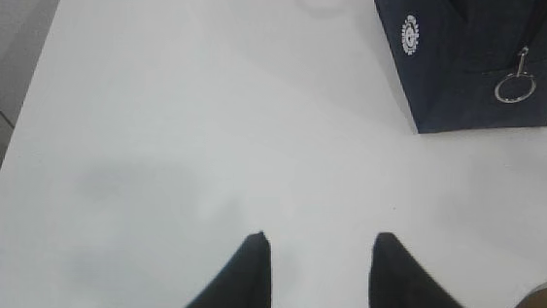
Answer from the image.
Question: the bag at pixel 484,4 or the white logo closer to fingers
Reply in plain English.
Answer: Closer one's the bag.

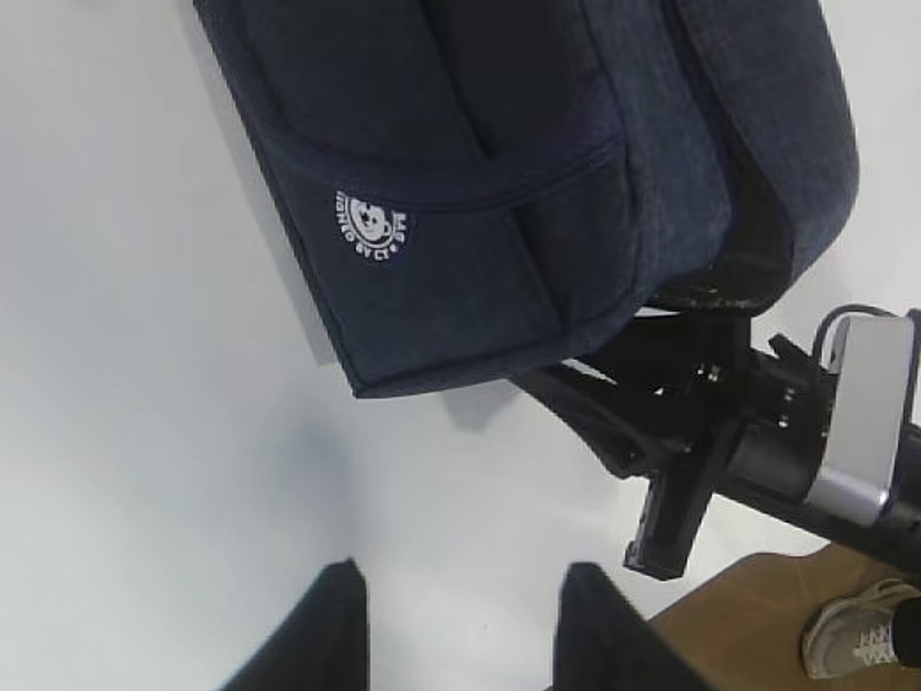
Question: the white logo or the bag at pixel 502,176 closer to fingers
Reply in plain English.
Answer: Closer one's the bag.

